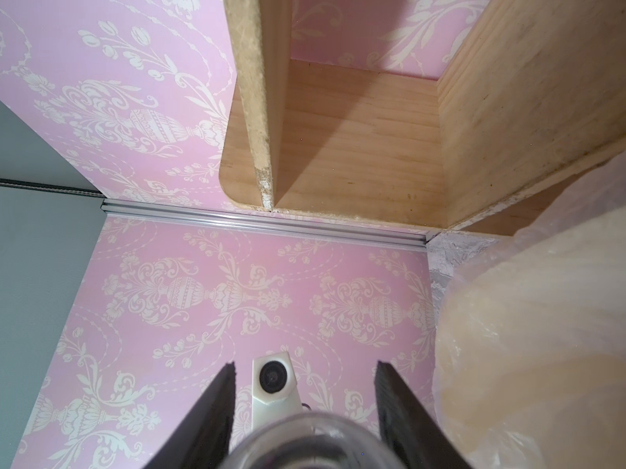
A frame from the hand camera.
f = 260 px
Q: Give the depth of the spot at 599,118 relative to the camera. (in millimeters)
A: Roughly 164 millimeters
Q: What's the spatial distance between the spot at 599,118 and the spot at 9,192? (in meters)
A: Roughly 1.256 meters
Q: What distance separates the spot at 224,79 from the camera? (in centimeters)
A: Roughly 39.3 centimeters
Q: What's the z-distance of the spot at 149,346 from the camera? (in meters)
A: Roughly 0.657 meters
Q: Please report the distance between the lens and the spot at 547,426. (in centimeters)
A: Roughly 18.5 centimeters
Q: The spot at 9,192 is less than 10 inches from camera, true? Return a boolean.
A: False
